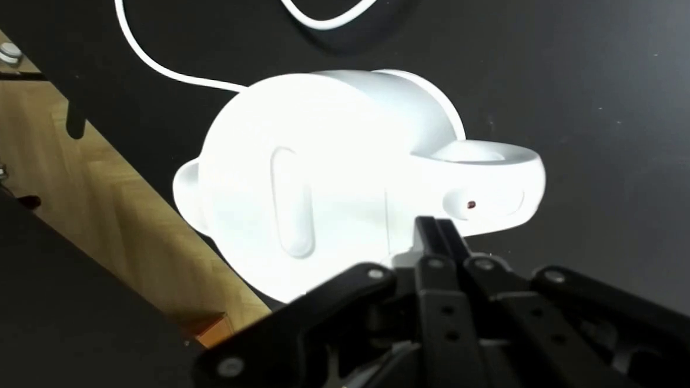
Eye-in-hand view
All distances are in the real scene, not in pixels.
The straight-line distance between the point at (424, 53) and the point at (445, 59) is 1.7 centimetres.
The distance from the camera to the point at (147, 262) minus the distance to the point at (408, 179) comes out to 136.1 centimetres.
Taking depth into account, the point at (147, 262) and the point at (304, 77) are 154.3 centimetres apart.
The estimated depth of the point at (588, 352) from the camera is 8.2 centimetres.
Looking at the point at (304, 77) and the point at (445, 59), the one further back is the point at (445, 59).
